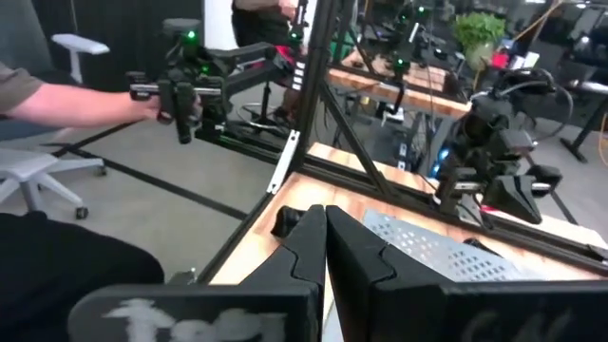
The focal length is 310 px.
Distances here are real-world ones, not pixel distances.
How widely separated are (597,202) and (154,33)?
4.376 meters

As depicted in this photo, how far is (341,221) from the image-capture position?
90mm

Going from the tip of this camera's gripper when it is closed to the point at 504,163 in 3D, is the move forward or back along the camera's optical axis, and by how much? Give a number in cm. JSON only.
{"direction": "forward", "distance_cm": 38.2}

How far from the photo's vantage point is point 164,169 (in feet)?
6.854

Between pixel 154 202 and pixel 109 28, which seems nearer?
pixel 154 202

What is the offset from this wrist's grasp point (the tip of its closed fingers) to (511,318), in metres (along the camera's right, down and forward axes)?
(0.013, -0.002, -0.075)

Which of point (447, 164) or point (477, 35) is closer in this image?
point (447, 164)

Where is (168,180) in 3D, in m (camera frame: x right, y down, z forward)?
(-0.874, 0.075, 1.994)

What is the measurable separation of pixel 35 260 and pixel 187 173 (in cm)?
152.2

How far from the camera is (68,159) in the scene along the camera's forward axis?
1.993 meters

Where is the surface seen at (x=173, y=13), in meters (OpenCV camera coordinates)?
(-1.259, -1.505, 2.963)

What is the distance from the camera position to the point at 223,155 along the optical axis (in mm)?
2384

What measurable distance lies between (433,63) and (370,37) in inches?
36.33

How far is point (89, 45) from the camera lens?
1.485m

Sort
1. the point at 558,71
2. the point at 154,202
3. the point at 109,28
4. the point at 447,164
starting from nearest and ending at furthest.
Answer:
the point at 447,164 → the point at 154,202 → the point at 109,28 → the point at 558,71

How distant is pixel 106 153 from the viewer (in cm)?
212.5

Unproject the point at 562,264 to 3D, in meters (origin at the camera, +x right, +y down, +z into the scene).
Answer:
(0.550, 0.202, 0.647)

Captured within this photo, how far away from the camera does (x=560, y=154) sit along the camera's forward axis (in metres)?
3.694

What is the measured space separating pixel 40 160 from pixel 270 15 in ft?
4.635

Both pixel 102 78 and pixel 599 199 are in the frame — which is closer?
pixel 102 78

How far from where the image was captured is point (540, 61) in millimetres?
3468

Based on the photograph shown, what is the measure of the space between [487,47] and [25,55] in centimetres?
225.7

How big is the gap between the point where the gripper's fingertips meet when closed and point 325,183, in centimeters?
63.4

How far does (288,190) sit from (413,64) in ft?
5.494

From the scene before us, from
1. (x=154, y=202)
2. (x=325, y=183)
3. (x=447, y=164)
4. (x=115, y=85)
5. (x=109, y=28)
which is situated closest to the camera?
(x=447, y=164)

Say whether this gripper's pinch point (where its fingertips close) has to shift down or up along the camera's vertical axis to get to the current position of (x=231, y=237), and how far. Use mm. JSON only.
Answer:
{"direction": "down", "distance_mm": 103}

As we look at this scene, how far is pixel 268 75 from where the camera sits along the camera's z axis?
86.2 centimetres
